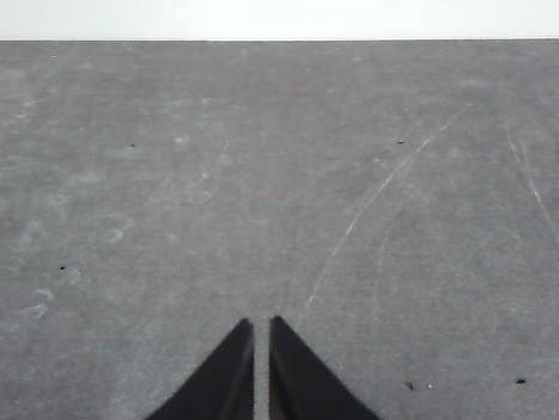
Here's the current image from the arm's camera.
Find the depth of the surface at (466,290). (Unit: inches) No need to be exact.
about 12 in
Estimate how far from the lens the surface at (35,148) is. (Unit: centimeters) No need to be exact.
about 43 cm
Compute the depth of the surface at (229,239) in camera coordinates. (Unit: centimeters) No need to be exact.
about 34 cm
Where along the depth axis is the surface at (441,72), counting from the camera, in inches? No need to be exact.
about 24 in
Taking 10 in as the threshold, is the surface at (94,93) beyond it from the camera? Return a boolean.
true
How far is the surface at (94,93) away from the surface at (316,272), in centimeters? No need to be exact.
about 34 cm
